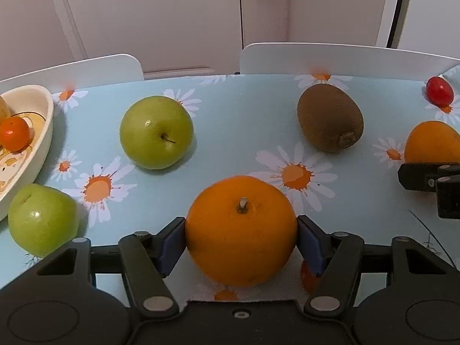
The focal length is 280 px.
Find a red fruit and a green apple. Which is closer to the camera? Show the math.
Red fruit: pixel (440, 93), depth ≈ 23.9 cm
Green apple: pixel (155, 130), depth ≈ 18.2 cm
Depths: 18.2 < 23.9
Answer: green apple
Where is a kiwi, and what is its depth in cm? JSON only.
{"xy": [330, 119], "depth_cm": 19.8}
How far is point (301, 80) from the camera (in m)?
0.272
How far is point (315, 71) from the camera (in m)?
0.275
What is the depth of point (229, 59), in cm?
121.5
